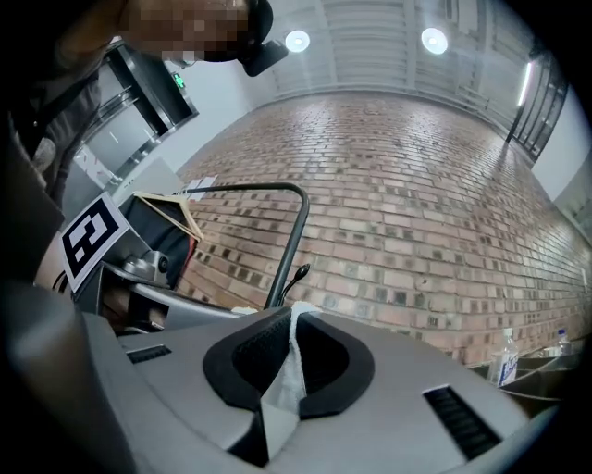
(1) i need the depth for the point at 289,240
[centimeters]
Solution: It's roughly 32.0 centimeters from the lens.
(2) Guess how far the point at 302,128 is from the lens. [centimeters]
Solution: Close to 121.3 centimeters.
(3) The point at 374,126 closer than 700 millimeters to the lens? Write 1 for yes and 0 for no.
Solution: 0
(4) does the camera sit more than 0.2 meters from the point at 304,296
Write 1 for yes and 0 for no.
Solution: 1
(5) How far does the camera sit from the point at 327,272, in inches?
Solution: Looks like 18.9 inches.
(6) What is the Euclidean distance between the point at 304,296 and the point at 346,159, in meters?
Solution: About 0.805 meters, straight-line.
